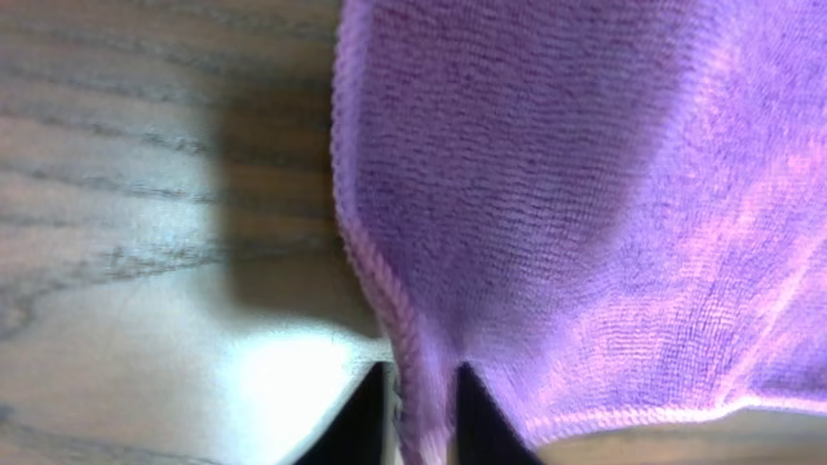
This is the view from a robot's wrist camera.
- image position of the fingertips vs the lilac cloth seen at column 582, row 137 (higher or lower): lower
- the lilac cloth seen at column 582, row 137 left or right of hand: right
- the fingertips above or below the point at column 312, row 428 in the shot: above
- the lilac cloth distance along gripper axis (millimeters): 22
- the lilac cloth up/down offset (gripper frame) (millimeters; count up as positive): 51
